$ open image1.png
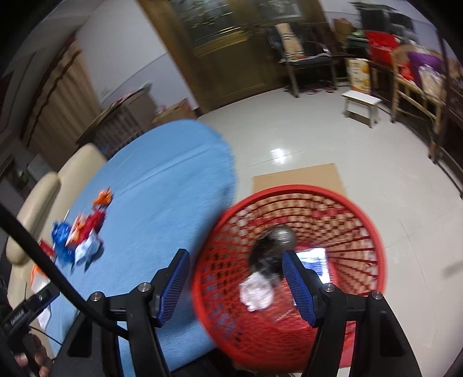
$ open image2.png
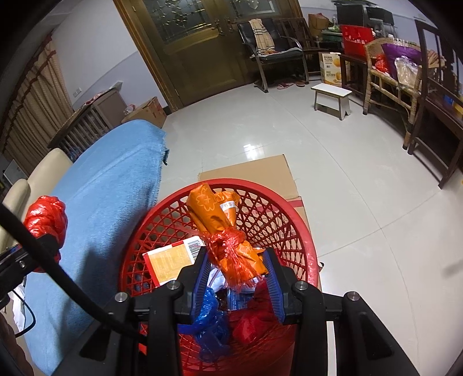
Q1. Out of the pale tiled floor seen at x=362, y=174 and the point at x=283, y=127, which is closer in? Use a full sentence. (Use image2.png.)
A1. When the pale tiled floor seen at x=362, y=174 and the point at x=283, y=127 are compared by distance to the camera, the closer is the pale tiled floor seen at x=362, y=174.

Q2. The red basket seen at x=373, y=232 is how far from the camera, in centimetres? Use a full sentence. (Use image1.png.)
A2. In camera coordinates, the red basket seen at x=373, y=232 has a depth of 16.4cm.

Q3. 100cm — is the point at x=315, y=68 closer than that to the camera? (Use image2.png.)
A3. No.

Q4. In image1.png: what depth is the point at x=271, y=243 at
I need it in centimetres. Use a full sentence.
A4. From the look of it, the point at x=271, y=243 is 27.5cm from the camera.

